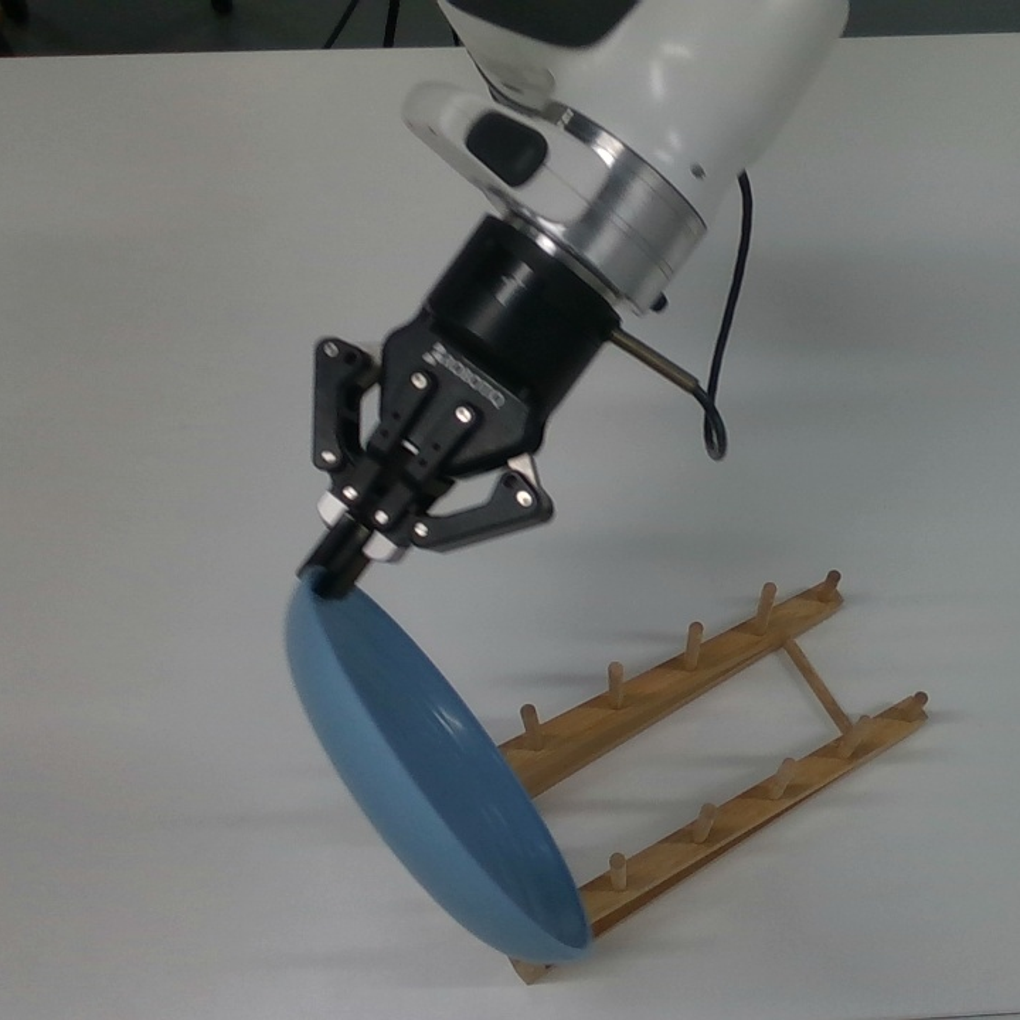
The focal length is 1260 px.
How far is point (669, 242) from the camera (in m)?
0.54
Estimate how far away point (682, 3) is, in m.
0.52
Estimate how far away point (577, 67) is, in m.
0.53
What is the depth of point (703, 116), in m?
0.52
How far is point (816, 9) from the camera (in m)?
0.53
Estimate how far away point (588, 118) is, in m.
0.52
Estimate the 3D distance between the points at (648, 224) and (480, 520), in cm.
14.2
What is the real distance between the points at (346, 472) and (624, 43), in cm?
21.7
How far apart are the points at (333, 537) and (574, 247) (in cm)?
16.2
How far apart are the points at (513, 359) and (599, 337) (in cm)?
4.5
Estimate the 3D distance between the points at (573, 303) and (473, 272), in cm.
4.3
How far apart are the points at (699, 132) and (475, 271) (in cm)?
11.0
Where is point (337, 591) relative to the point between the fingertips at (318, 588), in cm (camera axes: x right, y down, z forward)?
1.1, 0.1, -0.9
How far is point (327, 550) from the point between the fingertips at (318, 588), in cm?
2.0
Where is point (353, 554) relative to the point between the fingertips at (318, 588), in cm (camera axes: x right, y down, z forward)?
1.8, -1.5, -1.0
